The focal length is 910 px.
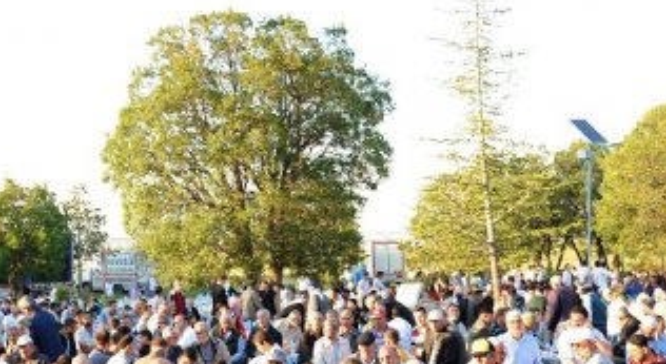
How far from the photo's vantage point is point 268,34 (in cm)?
3015

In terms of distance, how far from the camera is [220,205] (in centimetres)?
2979

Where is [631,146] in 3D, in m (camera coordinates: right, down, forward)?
(15.07, -1.73, 49.01)

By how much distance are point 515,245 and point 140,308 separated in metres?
15.5

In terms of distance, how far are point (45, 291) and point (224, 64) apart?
65.4 feet

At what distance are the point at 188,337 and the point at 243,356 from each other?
110 cm

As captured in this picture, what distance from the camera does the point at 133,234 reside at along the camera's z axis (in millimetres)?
30932

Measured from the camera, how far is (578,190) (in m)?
58.3

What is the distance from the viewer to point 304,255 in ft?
96.2

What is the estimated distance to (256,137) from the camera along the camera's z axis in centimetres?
2875

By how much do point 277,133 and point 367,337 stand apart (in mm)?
19607

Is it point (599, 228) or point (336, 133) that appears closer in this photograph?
point (336, 133)

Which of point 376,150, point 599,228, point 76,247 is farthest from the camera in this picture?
point 76,247

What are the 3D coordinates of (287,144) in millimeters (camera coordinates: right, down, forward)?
(-1502, -1229, 30004)

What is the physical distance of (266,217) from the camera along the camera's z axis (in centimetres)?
2914

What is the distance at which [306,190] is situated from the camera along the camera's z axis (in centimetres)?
2925

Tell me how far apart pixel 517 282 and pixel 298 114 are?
8.78m

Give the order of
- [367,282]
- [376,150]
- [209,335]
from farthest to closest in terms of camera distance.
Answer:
1. [376,150]
2. [367,282]
3. [209,335]

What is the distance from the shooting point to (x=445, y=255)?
29035 millimetres

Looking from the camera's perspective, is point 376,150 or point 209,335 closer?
point 209,335

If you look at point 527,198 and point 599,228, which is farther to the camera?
point 599,228

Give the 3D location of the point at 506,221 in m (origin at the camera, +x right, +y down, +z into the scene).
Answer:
(5.19, 1.24, 28.32)

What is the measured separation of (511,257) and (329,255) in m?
5.68
